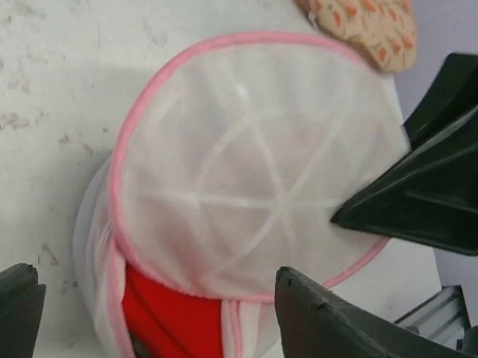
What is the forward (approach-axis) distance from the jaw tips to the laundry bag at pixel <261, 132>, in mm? I'd say 78 millimeters.
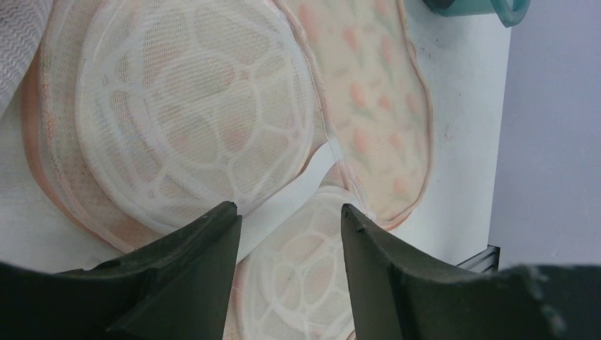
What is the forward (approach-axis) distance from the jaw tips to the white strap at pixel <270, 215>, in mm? I'd say 46 millimeters.
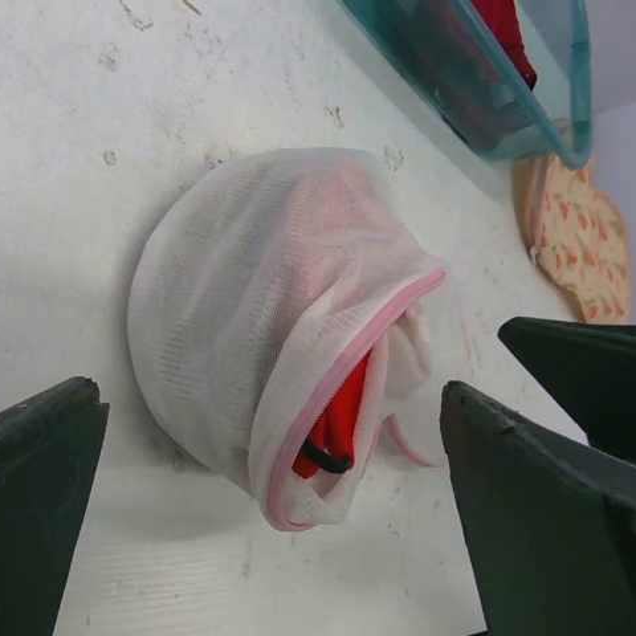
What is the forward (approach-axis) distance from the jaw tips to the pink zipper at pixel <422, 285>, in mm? I'd say 67 millimeters.
